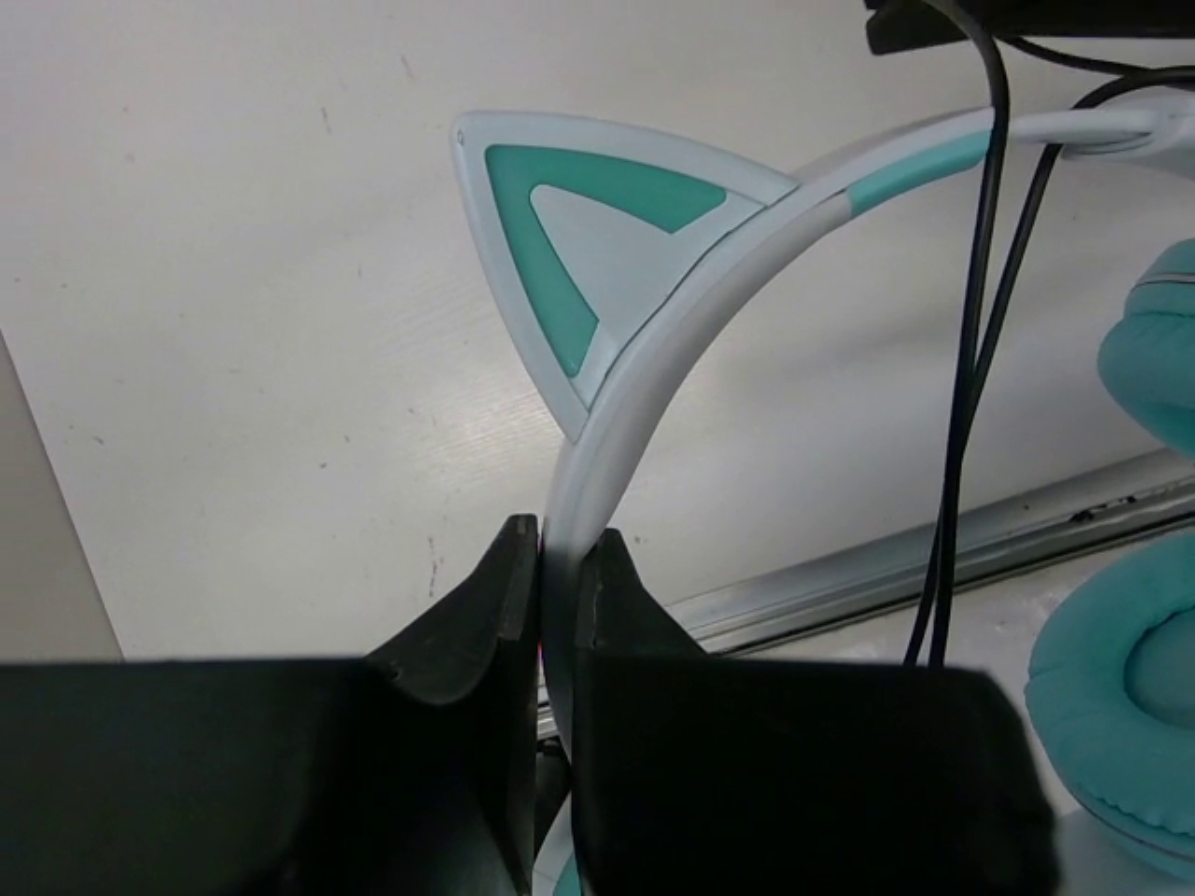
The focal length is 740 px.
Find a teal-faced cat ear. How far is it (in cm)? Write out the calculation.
Pixel: (594, 215)
Edge pixels: (461, 118), (667, 297)
Apparent span = √((667 − 461)² + (297 − 118)²) = 273 px
Physical span ≈ 3.9 cm
Depth = focal length × physical span ÷ apparent span = 740 × 3.9 ÷ 273 = 10.6 cm
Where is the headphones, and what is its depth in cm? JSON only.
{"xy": [624, 238], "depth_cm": 11.0}
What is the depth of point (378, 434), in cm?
49.0
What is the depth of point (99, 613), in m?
0.541
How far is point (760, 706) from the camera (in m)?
0.033
